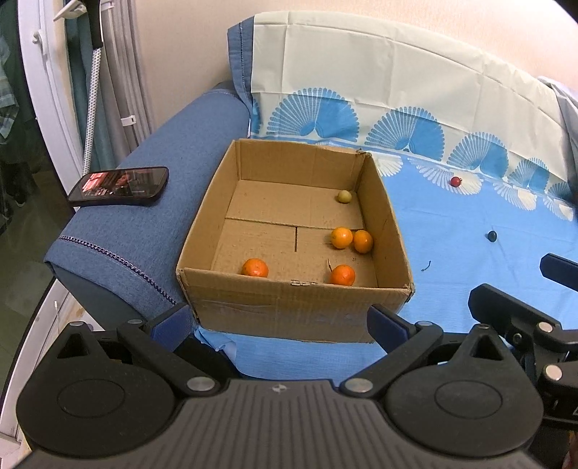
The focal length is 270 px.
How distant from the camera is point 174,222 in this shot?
34.9 cm

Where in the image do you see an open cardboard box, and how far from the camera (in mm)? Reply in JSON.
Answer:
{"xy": [289, 307], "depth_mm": 315}

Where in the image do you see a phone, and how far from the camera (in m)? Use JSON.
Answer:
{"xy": [119, 185], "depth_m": 0.330}

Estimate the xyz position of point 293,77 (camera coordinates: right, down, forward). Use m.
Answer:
(0.034, -0.463, 0.656)

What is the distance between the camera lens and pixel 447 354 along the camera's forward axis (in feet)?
0.252

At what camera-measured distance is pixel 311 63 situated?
2.065 ft

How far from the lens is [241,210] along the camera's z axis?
51.5cm

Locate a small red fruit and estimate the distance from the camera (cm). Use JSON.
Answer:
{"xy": [455, 181], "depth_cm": 65.9}

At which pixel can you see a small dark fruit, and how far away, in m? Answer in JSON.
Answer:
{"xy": [491, 236], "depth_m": 0.521}

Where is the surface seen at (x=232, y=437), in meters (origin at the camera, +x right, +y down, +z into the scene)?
(-0.010, 0.038, 0.042)

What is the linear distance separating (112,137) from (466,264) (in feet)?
3.503

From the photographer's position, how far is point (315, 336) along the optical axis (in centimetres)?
36.1

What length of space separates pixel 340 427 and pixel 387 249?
1.219 feet

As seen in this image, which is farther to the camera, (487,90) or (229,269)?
(487,90)

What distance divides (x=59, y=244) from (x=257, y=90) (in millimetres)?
648

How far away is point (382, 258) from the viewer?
398mm

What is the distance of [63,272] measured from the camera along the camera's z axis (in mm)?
251

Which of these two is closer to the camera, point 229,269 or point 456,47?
point 229,269

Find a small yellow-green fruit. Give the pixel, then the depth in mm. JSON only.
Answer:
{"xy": [344, 196], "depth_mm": 540}

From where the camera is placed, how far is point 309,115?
71.9 centimetres

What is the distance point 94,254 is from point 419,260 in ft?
1.785

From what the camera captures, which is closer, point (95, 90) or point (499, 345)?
point (499, 345)
